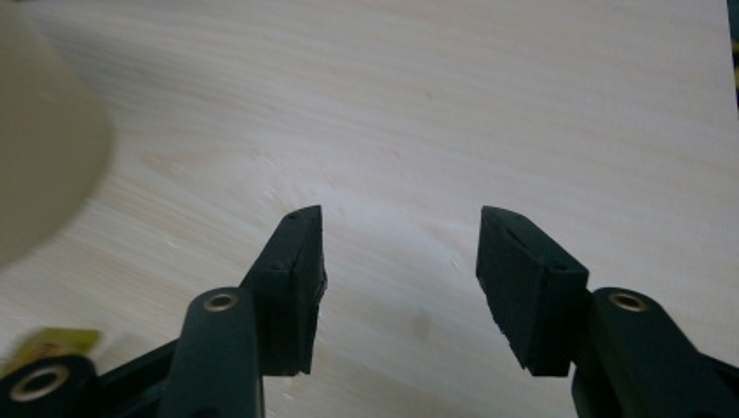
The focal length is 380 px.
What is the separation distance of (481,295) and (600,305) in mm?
93

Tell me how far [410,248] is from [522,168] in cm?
7.2

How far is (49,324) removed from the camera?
152 millimetres

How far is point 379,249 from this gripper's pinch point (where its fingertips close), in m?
0.06

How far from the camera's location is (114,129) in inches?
7.93

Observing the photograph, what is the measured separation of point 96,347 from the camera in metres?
0.15

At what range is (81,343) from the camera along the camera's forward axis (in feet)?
0.48

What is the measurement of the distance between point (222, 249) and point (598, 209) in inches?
6.82

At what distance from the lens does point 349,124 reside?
0.20 m

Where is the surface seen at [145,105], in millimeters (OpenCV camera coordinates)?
(-125, -58, 210)

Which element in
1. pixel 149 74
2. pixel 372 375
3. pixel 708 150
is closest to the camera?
pixel 372 375

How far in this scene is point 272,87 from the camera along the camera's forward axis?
216 millimetres

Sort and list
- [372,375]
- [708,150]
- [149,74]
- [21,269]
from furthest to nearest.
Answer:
1. [149,74]
2. [708,150]
3. [21,269]
4. [372,375]

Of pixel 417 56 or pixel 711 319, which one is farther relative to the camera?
pixel 417 56

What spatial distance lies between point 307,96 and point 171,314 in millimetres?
130

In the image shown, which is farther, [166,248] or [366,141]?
[366,141]

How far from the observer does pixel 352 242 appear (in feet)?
0.55

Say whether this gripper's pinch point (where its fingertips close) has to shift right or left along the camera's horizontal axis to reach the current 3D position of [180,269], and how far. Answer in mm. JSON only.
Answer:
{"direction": "left", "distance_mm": 90}

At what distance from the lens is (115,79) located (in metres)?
0.22

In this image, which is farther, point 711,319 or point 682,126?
point 682,126

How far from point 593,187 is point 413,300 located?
4.15 inches

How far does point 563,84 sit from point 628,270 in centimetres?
11.3

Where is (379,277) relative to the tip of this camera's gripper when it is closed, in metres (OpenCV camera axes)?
(-0.005, 0.023, 0.048)

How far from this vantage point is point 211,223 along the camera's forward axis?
0.17m

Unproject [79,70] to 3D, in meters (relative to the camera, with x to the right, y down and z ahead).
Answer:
(-0.173, -0.083, 0.225)

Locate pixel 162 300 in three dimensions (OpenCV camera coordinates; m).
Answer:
(-0.085, 0.038, 0.156)

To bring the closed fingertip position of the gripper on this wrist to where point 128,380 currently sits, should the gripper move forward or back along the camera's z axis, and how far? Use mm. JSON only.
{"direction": "back", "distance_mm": 54}
